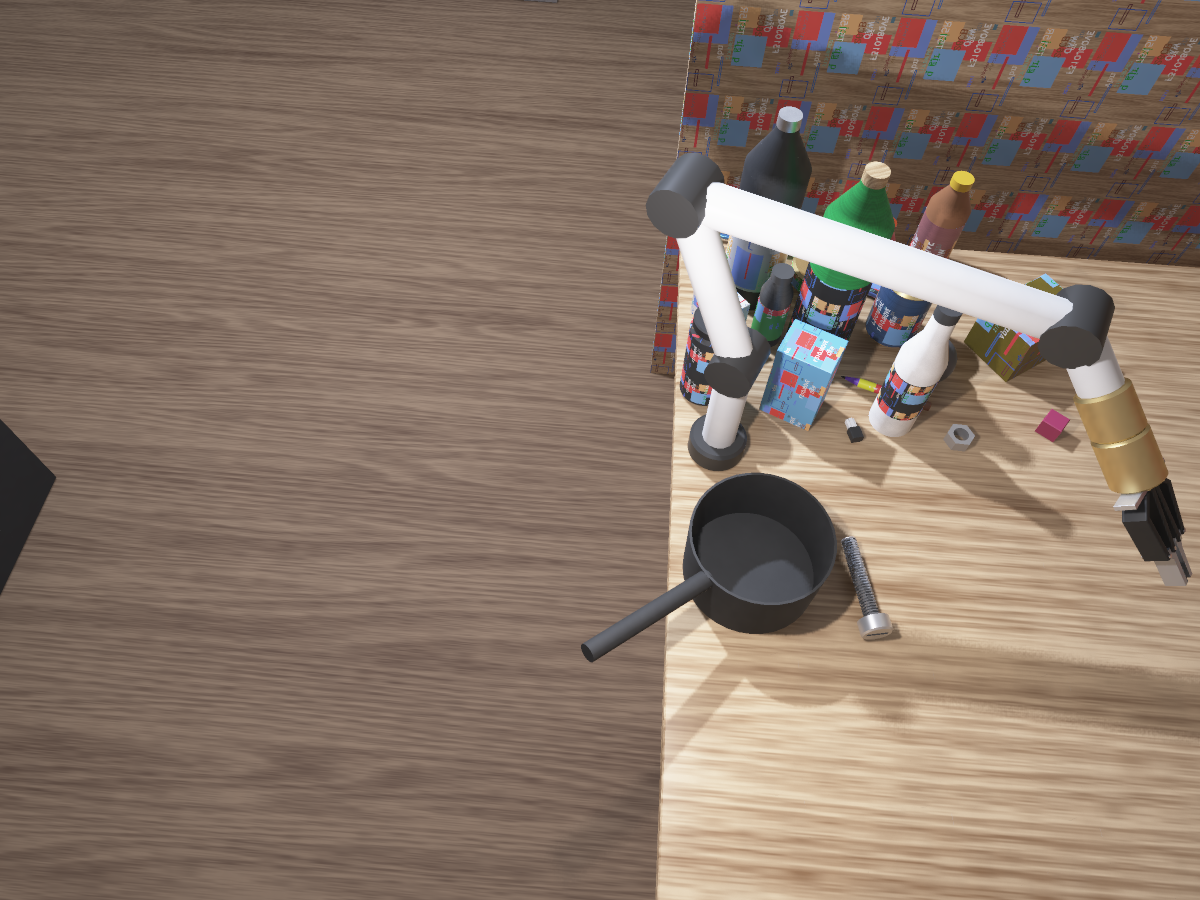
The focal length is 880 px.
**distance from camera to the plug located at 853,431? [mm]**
approximately 1192 millimetres

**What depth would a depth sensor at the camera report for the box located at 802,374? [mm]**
approximately 1123 millimetres

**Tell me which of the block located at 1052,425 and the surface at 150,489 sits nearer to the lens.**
the block located at 1052,425

